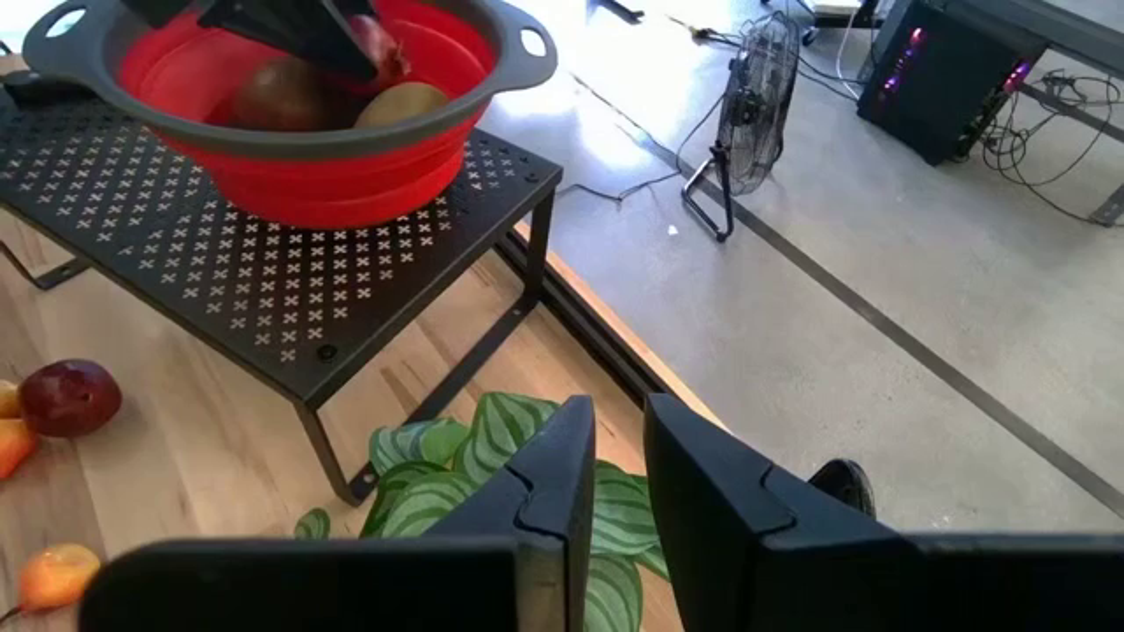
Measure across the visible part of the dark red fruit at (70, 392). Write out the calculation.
Actual size ≈ 4.5 cm
Endpoints: (70, 360), (70, 436)
Apparent size = 436 − 360 = 76 px
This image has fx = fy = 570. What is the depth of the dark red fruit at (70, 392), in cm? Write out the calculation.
Distance from the camera = focal length × actual size / apparent size = 570 × 4.5 / 76 = 33.8 cm
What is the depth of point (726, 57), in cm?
279.3
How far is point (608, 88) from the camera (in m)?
2.46
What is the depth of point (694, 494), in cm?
7.6
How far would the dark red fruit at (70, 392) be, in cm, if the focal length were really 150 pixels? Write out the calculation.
Distance from the camera = focal length × actual size / apparent size = 150 × 4.5 / 76 = 8.9 cm
